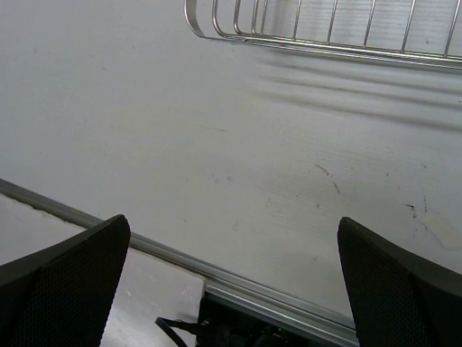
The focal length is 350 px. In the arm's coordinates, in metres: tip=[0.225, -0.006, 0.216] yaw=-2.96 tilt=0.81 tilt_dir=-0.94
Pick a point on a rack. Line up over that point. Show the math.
Rack: at (337, 30)
Where the gripper would land: (333, 167)
Error right in the picture ≈ -0.002 m
Error up in the picture ≈ 0.123 m
Picture right, in the arm's axes = (cos(yaw), sin(yaw)) = (cos(-2.96), sin(-2.96)) = (-0.984, -0.181)
Picture up, in the arm's axes = (-sin(yaw), cos(yaw)) = (0.181, -0.984)
Move = error right * picture right + error up * picture up = -0.002 * (-0.984, -0.181) + 0.123 * (0.181, -0.984) = (0.024, -0.121) m
New position = tip + move = (0.225, -0.006) + (0.024, -0.121) = (0.249, -0.127) m
Distance to move = sqrt(0.024^2 + (-0.121)^2) = 0.123 m
Already lined up (within 0.02 m)? 0.123 >= 0.02, so no
